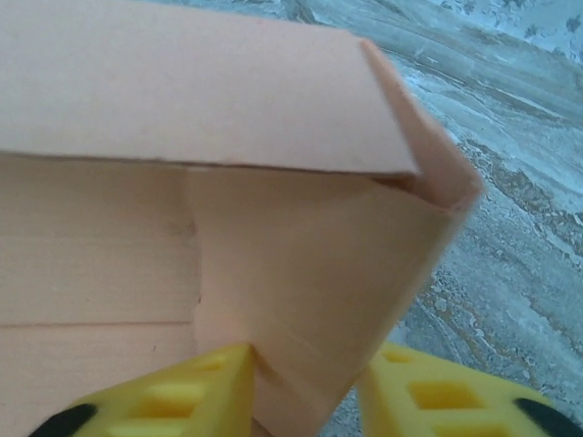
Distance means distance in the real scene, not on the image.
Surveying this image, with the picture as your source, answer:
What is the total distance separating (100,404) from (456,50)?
12.94 inches

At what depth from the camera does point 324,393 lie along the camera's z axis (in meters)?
0.087

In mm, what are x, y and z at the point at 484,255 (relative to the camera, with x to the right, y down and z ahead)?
(87, 16, 177)

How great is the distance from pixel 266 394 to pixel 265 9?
272 millimetres

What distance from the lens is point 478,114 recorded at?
0.822 ft

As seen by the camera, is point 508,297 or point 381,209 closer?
point 381,209

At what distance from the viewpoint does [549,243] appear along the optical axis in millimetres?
190

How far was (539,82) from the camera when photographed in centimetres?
29.6

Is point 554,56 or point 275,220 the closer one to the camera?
point 275,220

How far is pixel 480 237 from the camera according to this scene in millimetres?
184

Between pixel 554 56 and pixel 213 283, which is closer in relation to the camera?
pixel 213 283

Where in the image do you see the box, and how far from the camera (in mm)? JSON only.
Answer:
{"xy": [308, 271], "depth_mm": 65}

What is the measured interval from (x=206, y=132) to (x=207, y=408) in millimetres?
43

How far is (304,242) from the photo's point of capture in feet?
0.203

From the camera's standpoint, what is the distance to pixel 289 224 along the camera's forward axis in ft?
0.199

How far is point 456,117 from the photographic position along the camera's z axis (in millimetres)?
243

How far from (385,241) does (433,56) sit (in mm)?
281

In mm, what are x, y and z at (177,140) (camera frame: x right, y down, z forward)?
(-14, -10, 51)
